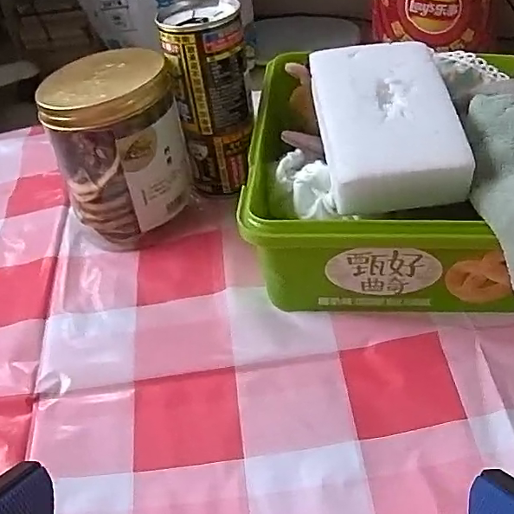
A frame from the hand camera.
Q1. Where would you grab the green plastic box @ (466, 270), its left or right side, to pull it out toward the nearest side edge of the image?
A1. Right

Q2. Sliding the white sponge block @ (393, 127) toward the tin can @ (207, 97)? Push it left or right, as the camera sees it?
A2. Left

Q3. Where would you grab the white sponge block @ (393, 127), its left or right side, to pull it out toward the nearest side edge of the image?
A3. Right

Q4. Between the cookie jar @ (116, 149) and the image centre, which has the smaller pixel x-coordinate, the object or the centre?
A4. The object

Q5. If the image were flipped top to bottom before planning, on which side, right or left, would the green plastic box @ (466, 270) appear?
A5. Right

